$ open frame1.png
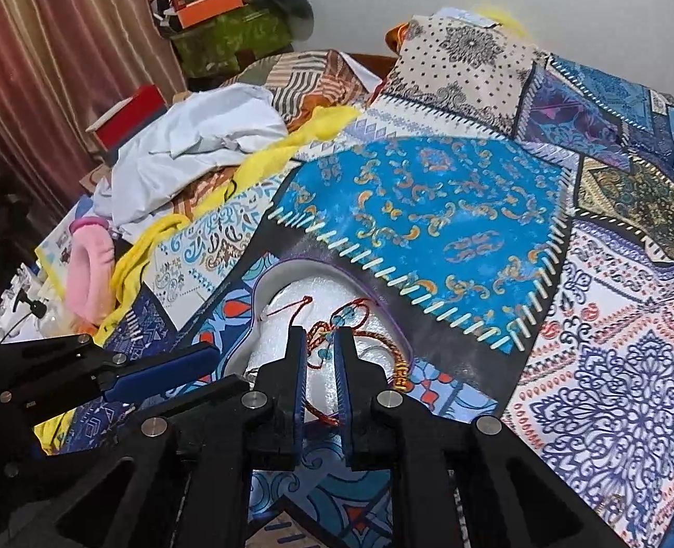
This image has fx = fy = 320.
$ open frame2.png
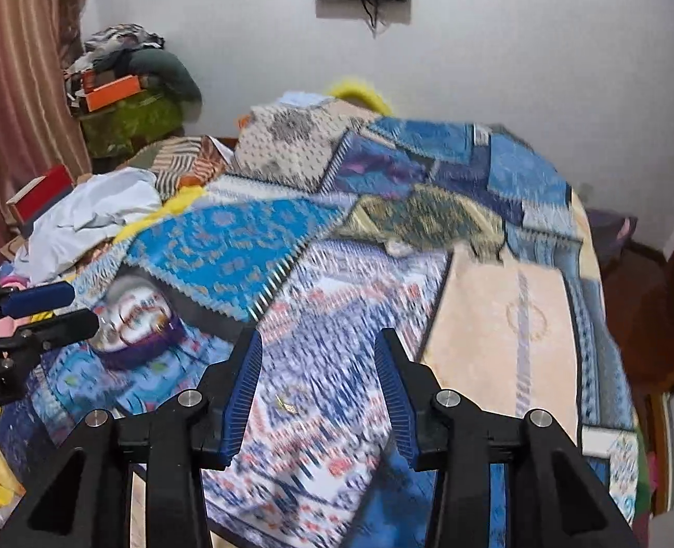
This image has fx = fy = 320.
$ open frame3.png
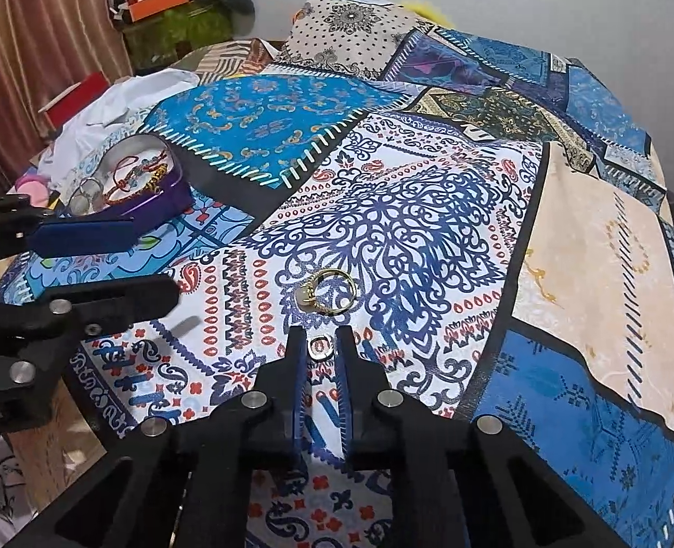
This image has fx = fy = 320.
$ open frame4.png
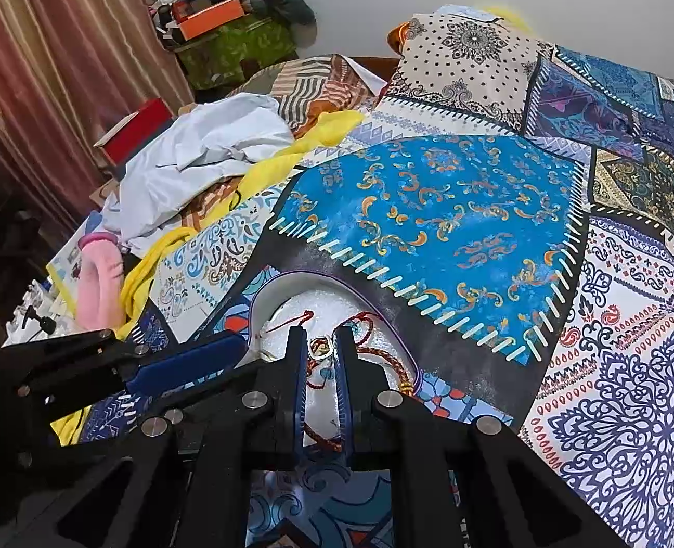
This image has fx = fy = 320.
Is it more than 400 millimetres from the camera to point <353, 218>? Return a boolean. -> false
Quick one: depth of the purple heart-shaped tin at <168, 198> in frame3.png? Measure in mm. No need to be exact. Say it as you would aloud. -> one hundred ninety-seven millimetres
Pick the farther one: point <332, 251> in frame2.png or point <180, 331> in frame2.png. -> point <332, 251> in frame2.png
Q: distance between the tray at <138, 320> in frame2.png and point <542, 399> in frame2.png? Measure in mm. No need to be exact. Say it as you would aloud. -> three hundred eighty-one millimetres
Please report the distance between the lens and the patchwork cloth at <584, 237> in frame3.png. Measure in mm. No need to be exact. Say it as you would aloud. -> one hundred seventy-eight millimetres
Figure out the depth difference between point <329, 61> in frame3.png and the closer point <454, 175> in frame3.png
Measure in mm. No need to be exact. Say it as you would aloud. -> two hundred ninety-three millimetres
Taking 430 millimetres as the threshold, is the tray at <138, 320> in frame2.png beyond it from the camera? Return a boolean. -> false
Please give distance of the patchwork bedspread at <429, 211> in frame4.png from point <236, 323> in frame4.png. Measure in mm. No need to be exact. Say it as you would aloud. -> one hundred fifty-five millimetres
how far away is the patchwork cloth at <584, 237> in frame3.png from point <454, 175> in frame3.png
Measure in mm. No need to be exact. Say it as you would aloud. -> one hundred fourteen millimetres
